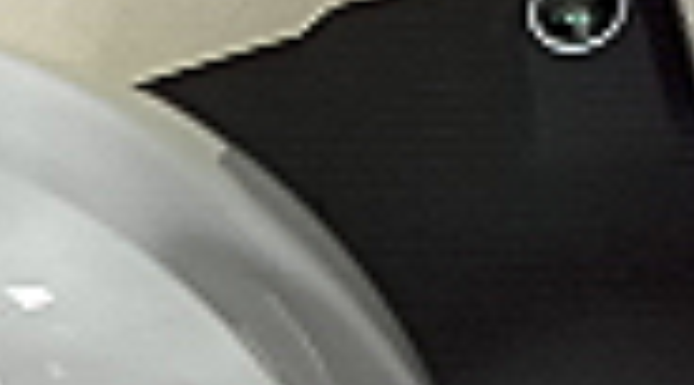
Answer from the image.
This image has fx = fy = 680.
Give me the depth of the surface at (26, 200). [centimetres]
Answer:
16.0
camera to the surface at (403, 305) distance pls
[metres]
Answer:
0.417
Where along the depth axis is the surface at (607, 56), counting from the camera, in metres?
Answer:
0.423
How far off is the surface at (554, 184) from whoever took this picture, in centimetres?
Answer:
41.3
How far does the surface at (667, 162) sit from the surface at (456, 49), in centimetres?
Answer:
13.8
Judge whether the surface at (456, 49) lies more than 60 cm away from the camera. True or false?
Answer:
false
